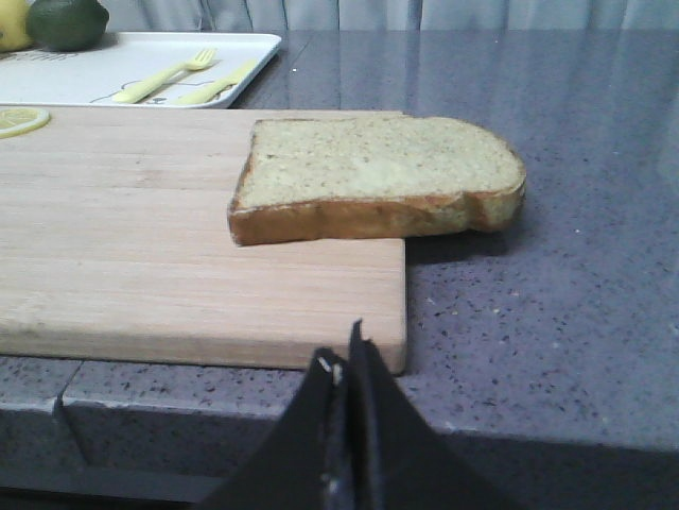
Question: distance from camera to the bread at 377,175?
Options: 25.6 cm | 12.8 cm | 51.3 cm | 102.7 cm
Answer: 25.6 cm

Question: Point 328,327 — depth?
Options: 8.7 cm | 18.9 cm | 4.0 cm
Answer: 18.9 cm

Question: What's the range from the camera to point 21,388?
Options: 18.8 cm | 9.6 cm
Answer: 18.8 cm

Question: Checking: how far is the bread at 377,175 from point 239,220?
Options: 7.2 cm | 4.9 cm
Answer: 7.2 cm

Question: What distance separates point 451,357 from the camera?
Options: 12.9 cm | 19.7 cm
Answer: 19.7 cm

Question: What is the distance between the camera and point 74,312?
Options: 19.9 cm | 32.4 cm | 52.7 cm | 12.3 cm
Answer: 19.9 cm

Question: Distance between point 80,185 and point 451,357 please
Options: 63.8 cm | 21.9 cm | 44.7 cm | 31.3 cm
Answer: 21.9 cm

